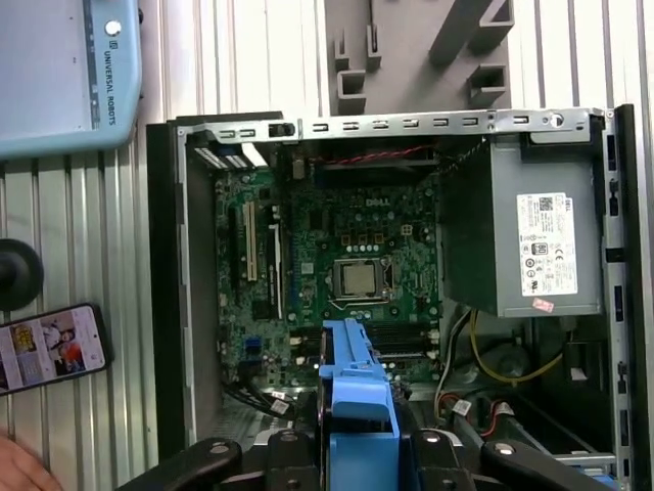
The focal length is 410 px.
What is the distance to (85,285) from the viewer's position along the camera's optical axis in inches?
18.36

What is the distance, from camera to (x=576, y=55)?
1.520ft

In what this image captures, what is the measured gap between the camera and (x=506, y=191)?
0.306m

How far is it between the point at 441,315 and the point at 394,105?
0.797 feet

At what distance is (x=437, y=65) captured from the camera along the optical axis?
45.8 cm

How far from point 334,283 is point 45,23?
0.429 metres

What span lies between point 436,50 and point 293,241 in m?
0.262

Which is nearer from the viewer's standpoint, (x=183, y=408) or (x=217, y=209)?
(x=183, y=408)

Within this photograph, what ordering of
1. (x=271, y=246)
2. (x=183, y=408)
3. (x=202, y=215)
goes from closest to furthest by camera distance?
(x=183, y=408)
(x=271, y=246)
(x=202, y=215)

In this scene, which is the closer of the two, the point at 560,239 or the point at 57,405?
the point at 560,239

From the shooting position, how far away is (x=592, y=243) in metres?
0.304

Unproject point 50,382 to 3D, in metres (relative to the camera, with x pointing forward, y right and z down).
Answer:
(0.455, -0.315, 0.150)

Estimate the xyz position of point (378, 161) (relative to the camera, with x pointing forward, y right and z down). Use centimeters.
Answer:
(30.6, 3.9, -6.7)

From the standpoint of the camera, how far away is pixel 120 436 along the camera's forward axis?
466mm

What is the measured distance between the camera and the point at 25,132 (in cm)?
44.3

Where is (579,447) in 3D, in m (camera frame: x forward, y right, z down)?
(0.323, 0.205, 0.160)

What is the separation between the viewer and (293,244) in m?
0.447

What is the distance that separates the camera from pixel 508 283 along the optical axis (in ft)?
1.003

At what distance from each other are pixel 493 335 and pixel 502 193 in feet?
0.689

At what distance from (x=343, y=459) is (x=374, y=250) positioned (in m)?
0.335

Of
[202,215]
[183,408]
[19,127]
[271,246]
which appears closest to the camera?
[183,408]

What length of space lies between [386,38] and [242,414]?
0.446 meters
